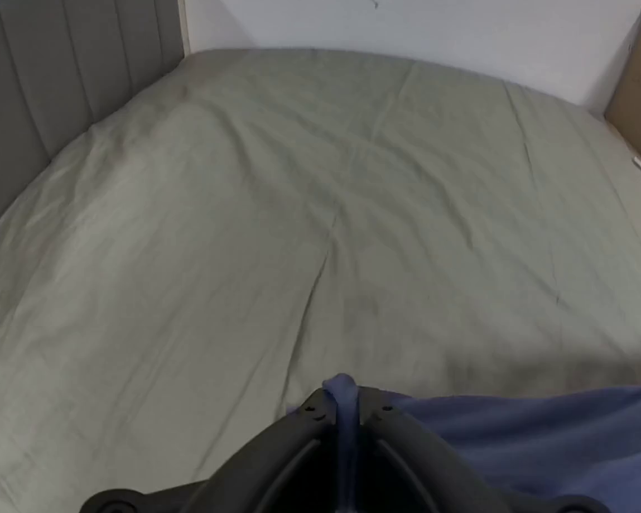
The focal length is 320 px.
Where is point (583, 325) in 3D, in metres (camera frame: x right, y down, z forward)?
(0.275, 0.074, 0.252)

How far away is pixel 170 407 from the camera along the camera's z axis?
0.691 ft

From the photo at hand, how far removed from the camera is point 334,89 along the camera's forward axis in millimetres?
592

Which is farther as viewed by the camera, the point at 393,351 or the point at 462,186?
the point at 462,186

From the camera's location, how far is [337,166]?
405 mm

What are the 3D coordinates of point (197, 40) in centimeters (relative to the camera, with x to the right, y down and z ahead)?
(-42.8, -71.5, 85.5)

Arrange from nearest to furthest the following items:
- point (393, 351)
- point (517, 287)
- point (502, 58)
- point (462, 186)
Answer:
point (393, 351), point (517, 287), point (462, 186), point (502, 58)

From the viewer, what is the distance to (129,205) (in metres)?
0.356

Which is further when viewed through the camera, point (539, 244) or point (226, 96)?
point (226, 96)

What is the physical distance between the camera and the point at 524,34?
0.688 meters

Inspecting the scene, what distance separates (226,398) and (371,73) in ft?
2.437

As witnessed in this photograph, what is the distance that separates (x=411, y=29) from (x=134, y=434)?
3.545 feet

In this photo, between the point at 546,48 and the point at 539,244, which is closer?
the point at 539,244

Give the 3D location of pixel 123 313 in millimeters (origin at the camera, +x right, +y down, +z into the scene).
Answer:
(-187, 53, 261)

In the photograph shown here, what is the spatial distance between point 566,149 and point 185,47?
1129 mm

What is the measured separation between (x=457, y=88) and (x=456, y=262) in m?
0.582

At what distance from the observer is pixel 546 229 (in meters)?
0.342

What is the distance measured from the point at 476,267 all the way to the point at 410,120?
1.078 ft

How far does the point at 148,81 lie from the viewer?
0.696m

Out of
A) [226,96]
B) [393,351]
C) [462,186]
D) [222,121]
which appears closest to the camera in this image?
[393,351]

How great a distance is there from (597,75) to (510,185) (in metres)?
0.920

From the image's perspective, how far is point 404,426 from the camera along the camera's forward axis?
7.8 cm

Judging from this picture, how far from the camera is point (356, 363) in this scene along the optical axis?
23.8 centimetres
